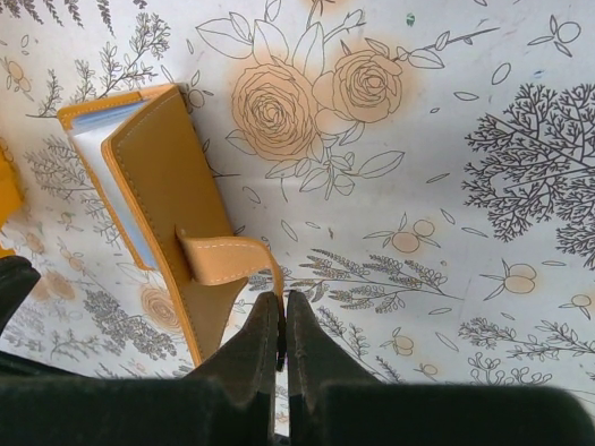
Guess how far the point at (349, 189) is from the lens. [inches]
7.5 inches.
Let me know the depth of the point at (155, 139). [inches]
6.2 inches.
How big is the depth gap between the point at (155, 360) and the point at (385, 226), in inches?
5.8 inches.
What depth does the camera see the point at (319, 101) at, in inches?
6.9 inches.
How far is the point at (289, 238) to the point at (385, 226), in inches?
1.9 inches.
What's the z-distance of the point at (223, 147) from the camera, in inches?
8.1 inches.
